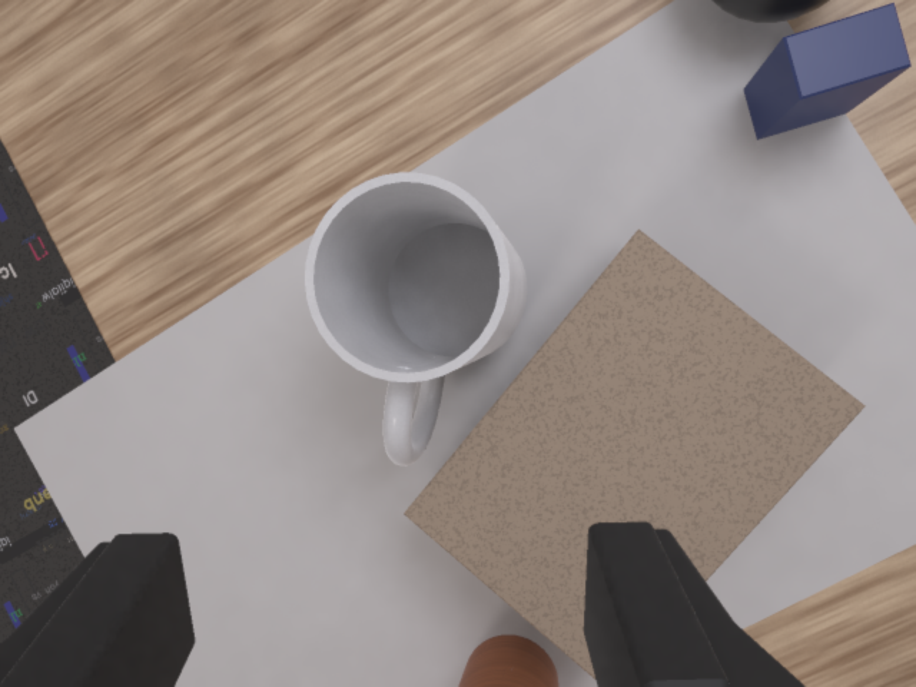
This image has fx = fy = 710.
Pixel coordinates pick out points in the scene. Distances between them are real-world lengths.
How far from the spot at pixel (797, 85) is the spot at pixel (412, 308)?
About 0.177m.
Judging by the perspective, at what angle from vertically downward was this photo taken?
About 9 degrees.
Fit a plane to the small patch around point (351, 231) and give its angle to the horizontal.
About 90 degrees.
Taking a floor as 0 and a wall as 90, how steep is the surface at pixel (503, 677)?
About 89 degrees.
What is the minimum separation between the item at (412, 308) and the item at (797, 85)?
About 0.113m.
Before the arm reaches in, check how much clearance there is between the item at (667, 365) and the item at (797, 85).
About 0.069m.
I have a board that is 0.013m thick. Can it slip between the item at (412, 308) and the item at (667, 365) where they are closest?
No.
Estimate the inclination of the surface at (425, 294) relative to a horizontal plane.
About 0 degrees.
